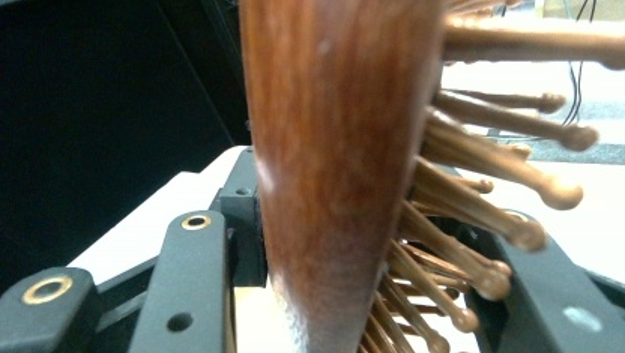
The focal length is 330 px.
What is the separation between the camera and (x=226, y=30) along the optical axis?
1188 mm

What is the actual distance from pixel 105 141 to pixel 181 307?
1.137 meters

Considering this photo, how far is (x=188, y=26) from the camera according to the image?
3.718ft

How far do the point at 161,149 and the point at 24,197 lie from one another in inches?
15.40

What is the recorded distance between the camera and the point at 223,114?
1.308 m

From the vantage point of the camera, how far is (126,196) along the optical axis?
1078mm

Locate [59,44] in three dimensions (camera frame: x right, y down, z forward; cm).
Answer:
(-68.0, -35.5, 86.8)

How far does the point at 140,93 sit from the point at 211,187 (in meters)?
0.787

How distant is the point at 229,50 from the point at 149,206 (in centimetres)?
93.0

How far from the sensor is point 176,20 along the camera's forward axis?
3.609ft

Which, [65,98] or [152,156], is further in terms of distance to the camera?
[152,156]

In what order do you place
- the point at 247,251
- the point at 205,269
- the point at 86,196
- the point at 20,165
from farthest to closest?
the point at 86,196, the point at 20,165, the point at 247,251, the point at 205,269

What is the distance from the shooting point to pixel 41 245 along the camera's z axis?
3.092 feet

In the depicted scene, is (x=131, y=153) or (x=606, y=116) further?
(x=606, y=116)

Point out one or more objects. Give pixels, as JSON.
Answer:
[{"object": "brush", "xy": [340, 146]}]

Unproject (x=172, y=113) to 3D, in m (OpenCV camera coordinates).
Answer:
(-0.493, -0.221, 1.141)

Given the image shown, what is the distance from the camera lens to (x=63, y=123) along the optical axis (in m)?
0.914

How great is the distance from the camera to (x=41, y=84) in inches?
33.81
